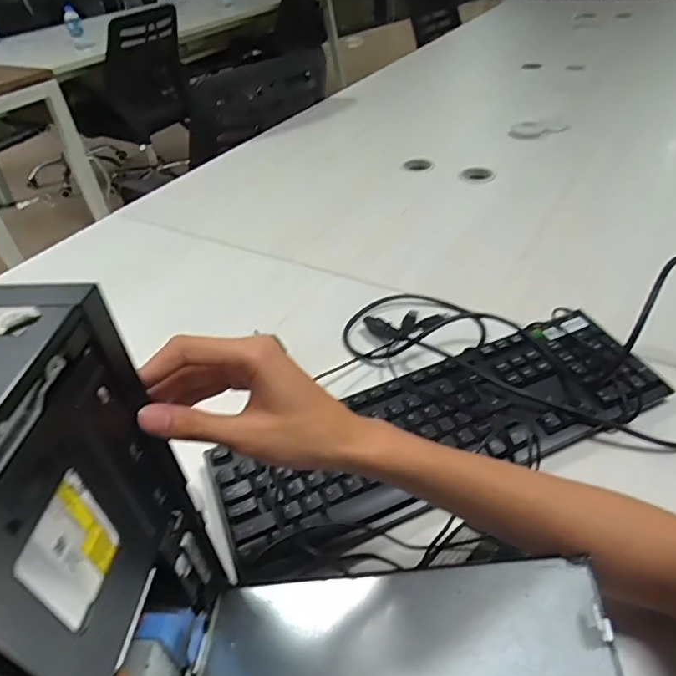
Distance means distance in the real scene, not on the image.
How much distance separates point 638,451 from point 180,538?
411 millimetres

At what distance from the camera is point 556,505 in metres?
0.333

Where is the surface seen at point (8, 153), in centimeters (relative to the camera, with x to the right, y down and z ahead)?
(-143.0, -80.4, 227.6)

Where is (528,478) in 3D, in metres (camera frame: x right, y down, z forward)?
(0.128, 0.094, 0.348)

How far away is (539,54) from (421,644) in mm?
1461

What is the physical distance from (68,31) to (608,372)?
2.033 m

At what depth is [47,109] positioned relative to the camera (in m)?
1.803

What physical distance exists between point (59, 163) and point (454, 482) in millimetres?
2563

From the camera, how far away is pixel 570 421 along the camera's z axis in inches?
19.31

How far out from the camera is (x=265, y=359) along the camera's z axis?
0.304 m

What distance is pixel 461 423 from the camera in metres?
0.494

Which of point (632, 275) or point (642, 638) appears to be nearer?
point (642, 638)

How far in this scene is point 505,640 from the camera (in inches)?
12.54

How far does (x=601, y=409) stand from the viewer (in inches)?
19.46

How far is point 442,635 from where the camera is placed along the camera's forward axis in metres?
0.331

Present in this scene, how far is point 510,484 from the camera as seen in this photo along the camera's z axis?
0.337 meters

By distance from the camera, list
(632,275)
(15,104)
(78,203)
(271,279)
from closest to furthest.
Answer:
(632,275)
(271,279)
(15,104)
(78,203)

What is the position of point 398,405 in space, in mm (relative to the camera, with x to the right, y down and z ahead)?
(60, 67, 514)

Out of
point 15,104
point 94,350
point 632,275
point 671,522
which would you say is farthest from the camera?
point 15,104

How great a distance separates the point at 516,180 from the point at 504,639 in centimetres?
83.3

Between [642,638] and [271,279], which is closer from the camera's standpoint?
[642,638]

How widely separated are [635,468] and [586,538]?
191 mm

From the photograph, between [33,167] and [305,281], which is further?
[33,167]
